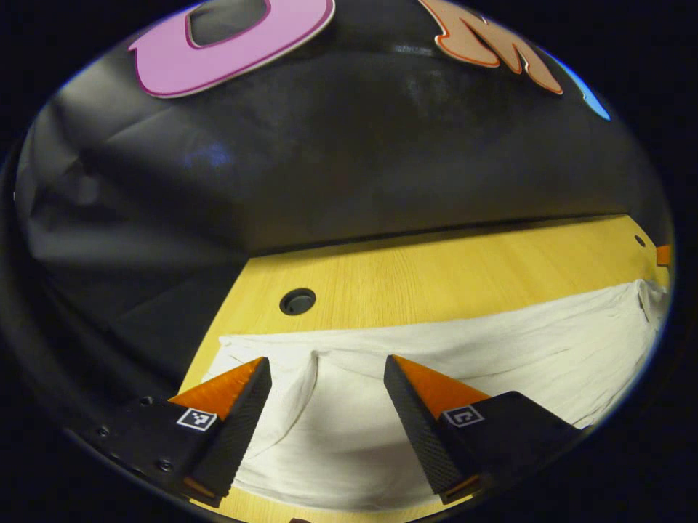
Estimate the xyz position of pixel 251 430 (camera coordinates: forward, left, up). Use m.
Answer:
(0.084, 0.049, -0.102)

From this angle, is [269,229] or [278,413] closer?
[278,413]

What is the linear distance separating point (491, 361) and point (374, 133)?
302 mm

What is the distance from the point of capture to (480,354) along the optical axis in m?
0.19

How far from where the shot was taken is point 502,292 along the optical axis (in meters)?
0.25

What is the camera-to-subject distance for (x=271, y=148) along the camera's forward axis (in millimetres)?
234

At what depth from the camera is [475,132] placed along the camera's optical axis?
8.33 inches

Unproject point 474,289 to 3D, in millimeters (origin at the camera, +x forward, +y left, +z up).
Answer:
(271, -164, -40)

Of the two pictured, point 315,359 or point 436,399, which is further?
point 315,359

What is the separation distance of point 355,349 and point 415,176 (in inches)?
9.64

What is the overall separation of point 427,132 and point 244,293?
1.269 ft

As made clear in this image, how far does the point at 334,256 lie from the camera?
392mm

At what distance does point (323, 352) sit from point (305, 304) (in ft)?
0.33

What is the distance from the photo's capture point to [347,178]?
0.28 metres

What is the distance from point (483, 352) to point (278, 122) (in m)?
0.35

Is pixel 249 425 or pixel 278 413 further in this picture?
pixel 278 413

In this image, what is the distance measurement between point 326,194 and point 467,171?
19.4cm

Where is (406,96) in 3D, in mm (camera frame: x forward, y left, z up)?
(186, -69, 201)

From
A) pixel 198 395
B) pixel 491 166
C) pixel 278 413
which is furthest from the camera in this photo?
pixel 491 166

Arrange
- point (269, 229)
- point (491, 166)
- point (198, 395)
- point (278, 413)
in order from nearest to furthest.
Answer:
1. point (198, 395)
2. point (278, 413)
3. point (491, 166)
4. point (269, 229)

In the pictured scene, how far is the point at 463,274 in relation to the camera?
29.5 centimetres

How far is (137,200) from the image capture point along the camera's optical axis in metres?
0.26

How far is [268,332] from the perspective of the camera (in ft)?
0.95
